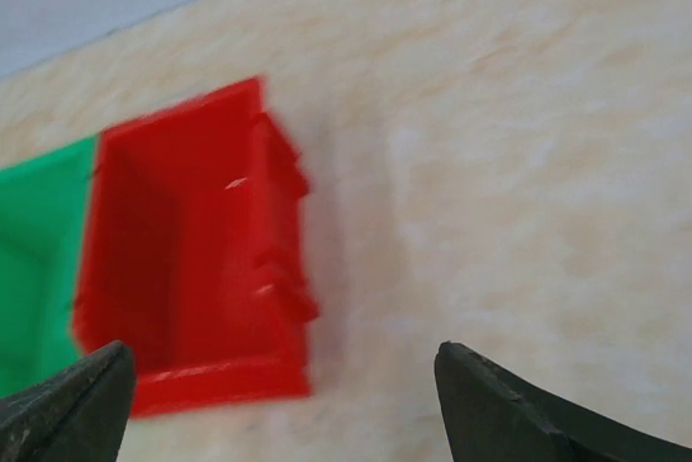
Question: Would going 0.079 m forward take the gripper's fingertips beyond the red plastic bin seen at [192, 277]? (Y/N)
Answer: N

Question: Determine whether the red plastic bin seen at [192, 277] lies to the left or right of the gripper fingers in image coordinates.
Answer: left

